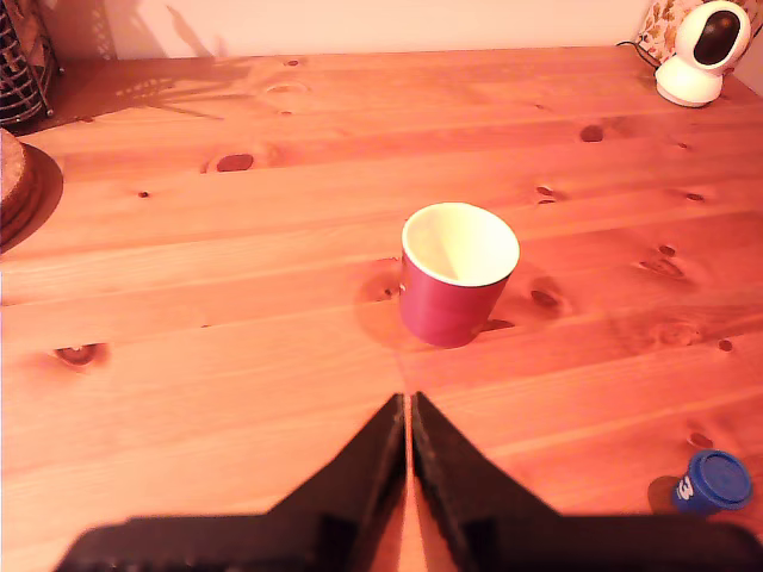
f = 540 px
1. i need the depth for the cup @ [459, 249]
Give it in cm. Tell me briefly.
Looking through the camera, the cup @ [459, 249] is about 42.8 centimeters away.
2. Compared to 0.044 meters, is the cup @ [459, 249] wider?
Yes.
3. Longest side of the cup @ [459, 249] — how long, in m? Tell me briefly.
In the real world, the longest dimension of the cup @ [459, 249] is about 0.108 meters.
